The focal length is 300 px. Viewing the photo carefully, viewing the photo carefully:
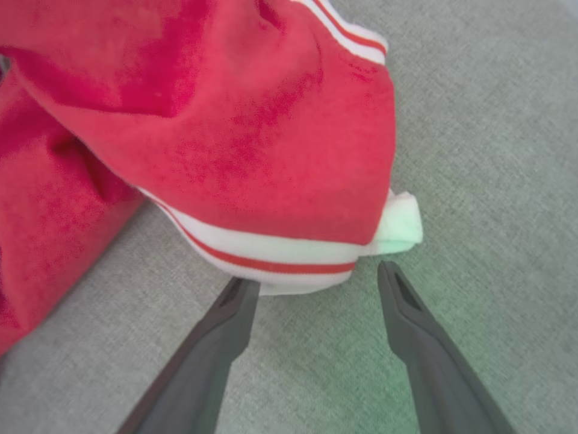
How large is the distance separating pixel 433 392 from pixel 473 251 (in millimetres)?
91

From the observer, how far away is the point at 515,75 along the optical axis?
13.9 centimetres

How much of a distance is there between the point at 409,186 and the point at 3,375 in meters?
0.209

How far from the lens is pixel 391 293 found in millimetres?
86

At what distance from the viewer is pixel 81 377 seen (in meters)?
0.137

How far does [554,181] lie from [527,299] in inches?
2.38

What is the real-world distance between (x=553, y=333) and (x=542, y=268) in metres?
0.031

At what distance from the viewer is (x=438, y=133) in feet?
0.450

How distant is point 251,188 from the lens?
0.093 metres

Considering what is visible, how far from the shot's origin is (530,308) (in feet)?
0.415

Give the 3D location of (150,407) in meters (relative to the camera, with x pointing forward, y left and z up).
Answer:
(0.059, 0.027, -0.037)

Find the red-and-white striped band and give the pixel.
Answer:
[268,256]

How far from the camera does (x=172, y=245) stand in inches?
5.41

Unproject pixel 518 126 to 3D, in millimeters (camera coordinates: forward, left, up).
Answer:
(136, -115, 45)

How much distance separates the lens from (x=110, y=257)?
0.456 feet
